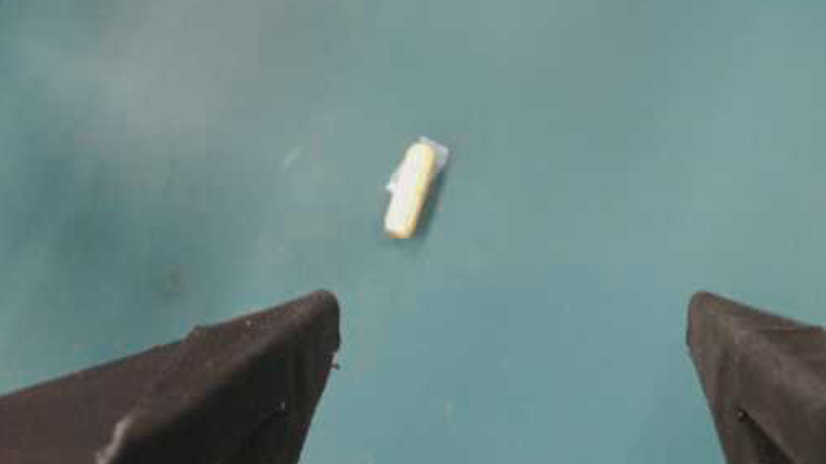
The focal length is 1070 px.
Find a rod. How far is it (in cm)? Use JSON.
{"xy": [412, 188], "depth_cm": 28.7}
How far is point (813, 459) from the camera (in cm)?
10.4
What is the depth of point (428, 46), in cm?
29.9
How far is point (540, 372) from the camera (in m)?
0.287
